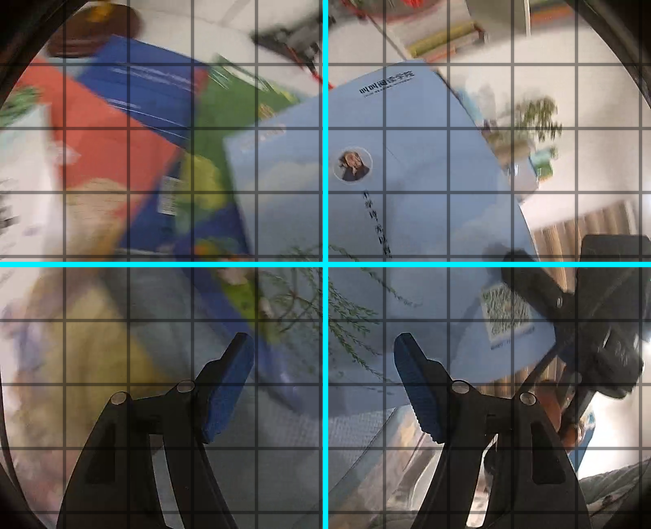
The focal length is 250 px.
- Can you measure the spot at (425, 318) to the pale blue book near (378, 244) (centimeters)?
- 4.6 centimeters
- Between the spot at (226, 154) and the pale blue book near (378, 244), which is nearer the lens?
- The pale blue book near (378, 244)
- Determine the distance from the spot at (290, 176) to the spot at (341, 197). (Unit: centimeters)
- 3.6 centimeters
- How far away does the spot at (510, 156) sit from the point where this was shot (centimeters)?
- 56.5 centimeters
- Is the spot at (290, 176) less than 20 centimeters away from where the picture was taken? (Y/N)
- Y
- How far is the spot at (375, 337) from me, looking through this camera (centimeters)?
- 13.3 centimeters
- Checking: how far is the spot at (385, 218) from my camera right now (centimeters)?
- 12.3 centimeters
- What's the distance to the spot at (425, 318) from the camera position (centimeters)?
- 11.9 centimeters
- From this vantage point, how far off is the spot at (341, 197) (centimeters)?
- 13.2 centimeters
